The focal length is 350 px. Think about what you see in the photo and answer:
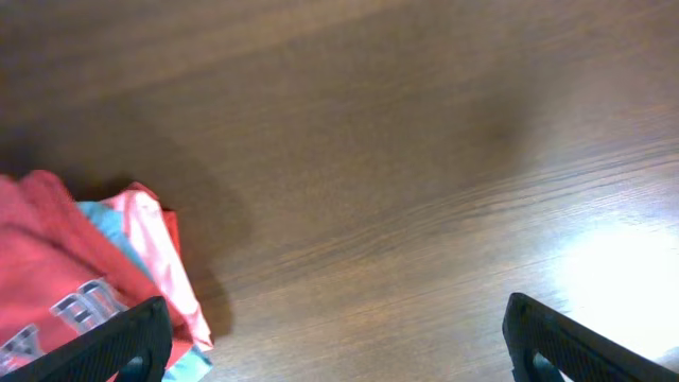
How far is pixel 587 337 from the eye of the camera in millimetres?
68

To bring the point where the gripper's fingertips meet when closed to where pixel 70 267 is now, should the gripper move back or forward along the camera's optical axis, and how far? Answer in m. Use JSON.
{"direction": "forward", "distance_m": 0.202}

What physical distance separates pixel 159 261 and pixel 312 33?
1.032 ft

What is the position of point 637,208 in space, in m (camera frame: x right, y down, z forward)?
(0.353, 0.020, 0.406)

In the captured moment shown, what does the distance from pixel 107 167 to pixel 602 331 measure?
2.058 feet

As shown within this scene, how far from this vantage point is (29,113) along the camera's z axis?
411mm

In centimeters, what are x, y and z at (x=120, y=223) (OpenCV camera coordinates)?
(-22.2, 3.2, 34.4)

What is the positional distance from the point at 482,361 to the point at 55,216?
0.480 meters

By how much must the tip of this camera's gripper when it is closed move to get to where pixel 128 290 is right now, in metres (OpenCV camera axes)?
(-0.196, 0.058, 0.223)

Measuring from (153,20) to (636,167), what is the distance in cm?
60.0

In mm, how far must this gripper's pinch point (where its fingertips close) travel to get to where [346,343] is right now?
350

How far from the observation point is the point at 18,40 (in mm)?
409

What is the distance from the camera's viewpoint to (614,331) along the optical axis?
41.0cm

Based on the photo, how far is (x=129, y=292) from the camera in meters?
0.317

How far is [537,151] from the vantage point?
0.406 m

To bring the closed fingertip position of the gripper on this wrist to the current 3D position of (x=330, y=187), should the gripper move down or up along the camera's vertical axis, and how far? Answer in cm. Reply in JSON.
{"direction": "up", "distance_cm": 3.9}

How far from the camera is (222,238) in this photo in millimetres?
411

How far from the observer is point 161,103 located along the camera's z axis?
409 mm

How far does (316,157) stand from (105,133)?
0.840ft

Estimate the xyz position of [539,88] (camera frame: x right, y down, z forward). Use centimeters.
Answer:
(23.5, -12.2, 40.4)

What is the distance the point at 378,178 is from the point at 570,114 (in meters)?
0.240

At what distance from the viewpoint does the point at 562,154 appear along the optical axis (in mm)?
405
